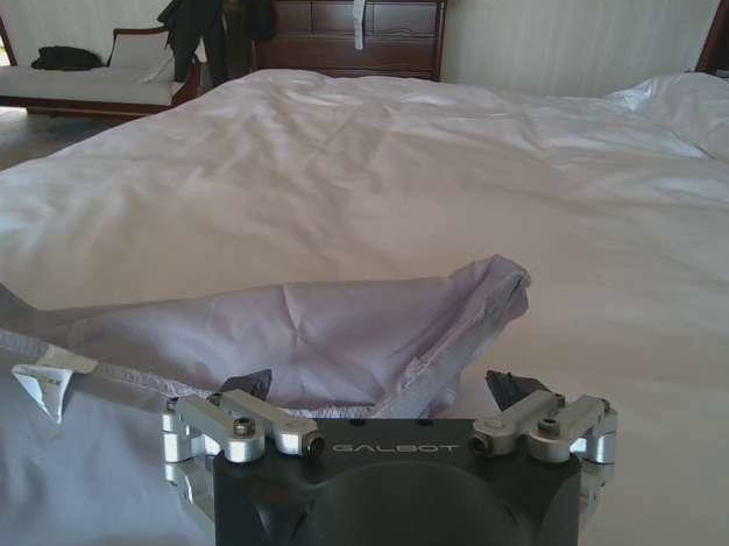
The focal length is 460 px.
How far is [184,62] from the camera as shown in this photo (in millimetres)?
2595

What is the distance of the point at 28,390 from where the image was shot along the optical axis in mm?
201

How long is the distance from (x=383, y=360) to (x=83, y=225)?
38.7 centimetres

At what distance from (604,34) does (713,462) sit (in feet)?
11.021

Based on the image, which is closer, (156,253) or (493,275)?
(493,275)

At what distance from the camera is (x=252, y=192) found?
1.741ft

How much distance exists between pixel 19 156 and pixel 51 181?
278.5cm

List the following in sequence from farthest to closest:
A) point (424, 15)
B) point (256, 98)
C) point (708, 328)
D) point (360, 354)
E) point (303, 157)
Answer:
point (424, 15) → point (256, 98) → point (303, 157) → point (708, 328) → point (360, 354)

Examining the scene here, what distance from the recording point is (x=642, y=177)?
1.995 ft

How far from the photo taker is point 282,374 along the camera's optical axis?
23.7 cm

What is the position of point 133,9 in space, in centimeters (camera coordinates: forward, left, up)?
(323.1, 166.5, 189.9)

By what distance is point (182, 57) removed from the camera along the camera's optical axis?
2.588 metres

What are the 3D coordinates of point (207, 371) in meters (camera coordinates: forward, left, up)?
(0.234, 0.081, -0.051)

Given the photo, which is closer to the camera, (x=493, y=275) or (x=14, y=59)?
(x=493, y=275)

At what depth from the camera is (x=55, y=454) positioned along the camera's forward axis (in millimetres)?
201

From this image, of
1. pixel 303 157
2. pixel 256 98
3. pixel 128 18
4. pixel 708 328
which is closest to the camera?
pixel 708 328

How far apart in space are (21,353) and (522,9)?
132.70 inches

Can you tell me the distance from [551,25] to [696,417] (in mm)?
3266

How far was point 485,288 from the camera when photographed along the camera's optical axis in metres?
0.245

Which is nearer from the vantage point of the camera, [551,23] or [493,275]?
[493,275]

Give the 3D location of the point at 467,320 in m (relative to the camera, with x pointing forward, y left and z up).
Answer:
(0.239, -0.054, -0.025)

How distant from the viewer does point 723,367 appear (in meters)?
0.303

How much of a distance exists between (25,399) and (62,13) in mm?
4255
